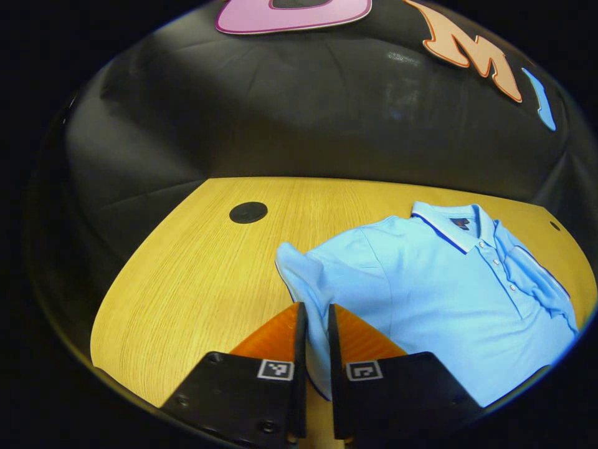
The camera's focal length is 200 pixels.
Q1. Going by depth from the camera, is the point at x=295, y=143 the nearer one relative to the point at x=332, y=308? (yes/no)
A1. No

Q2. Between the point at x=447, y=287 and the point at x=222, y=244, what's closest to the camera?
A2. Going with the point at x=447, y=287.

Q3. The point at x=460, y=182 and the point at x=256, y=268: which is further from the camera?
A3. The point at x=460, y=182 is the more distant one.

